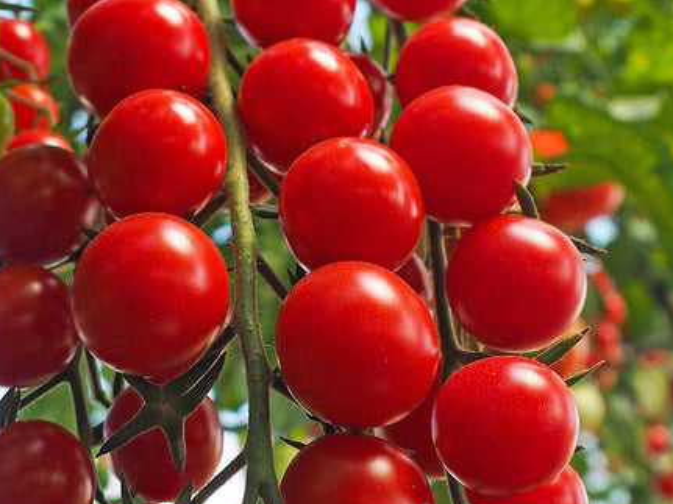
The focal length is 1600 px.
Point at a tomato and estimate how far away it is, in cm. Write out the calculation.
Location: (150, 294)
Opposite edges: (114, 367), (185, 222)
Apparent size = sqrt((185 - 114)^2 + (367 - 222)^2) = 161 px
Real size ≈ 2.9 cm
Distance from the camera = focal length * real size / apparent size = 1600 * 2.9 / 161 = 28.8 cm
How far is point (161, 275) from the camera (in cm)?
28.0
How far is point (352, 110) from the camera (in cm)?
32.7
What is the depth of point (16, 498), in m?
0.305
